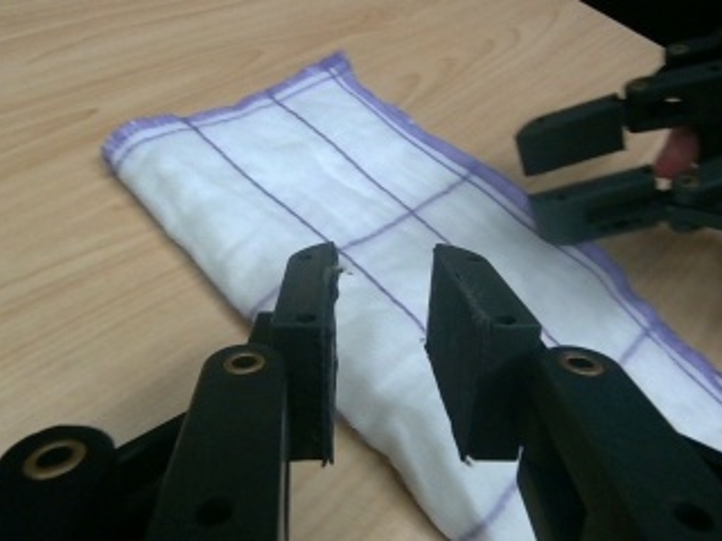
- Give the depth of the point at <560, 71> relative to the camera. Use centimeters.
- It's about 33 cm away.
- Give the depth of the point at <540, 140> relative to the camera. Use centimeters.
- It's about 20 cm away.
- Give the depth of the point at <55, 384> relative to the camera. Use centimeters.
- It's about 14 cm away.
